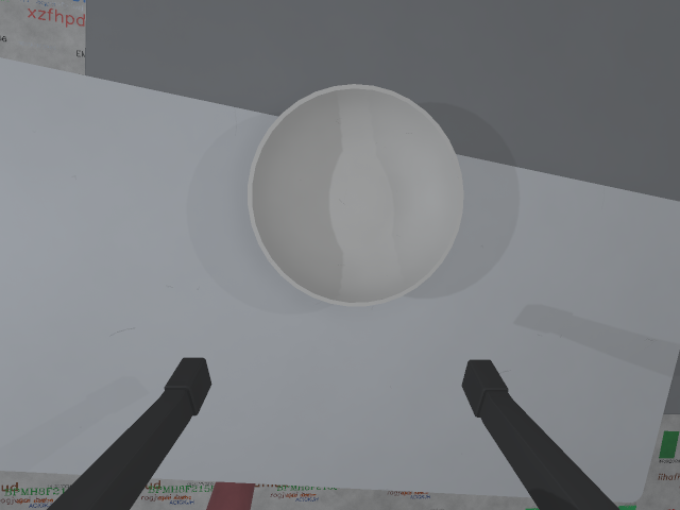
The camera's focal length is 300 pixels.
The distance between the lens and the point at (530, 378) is 29.3 centimetres.
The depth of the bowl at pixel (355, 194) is 25.2 centimetres.
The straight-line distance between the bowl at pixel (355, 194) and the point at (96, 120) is 20.5 centimetres.
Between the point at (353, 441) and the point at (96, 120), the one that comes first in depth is the point at (96, 120).
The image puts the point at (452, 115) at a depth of 26.1 centimetres.
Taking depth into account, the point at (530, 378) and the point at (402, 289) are 17.8 centimetres apart.
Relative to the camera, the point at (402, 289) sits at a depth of 23.1 centimetres.
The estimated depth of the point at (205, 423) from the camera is 25.9 centimetres.
